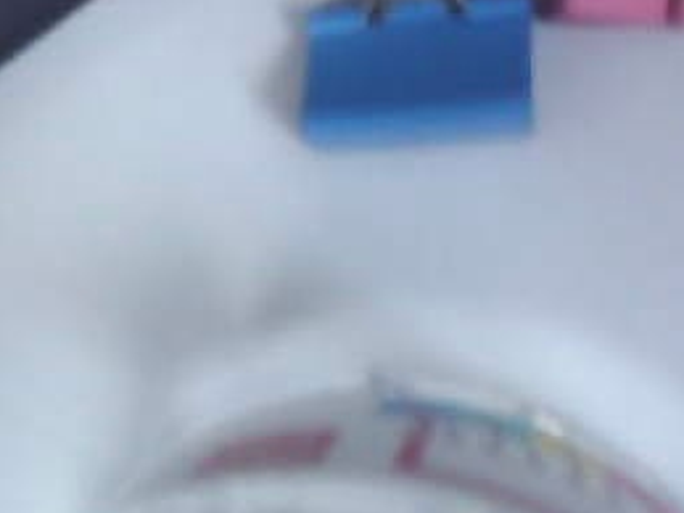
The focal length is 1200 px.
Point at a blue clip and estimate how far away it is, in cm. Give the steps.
Location: (423, 70)
Edge pixels: (310, 81), (528, 59)
Apparent size = sqrt((528 - 310)^2 + (81 - 59)^2) = 219 px
Real size: about 2.4 cm
Distance = focal length * real size / apparent size = 1200 * 2.4 / 219 = 13.2 cm
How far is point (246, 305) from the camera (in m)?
0.15
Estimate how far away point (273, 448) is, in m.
0.15
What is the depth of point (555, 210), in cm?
13.9
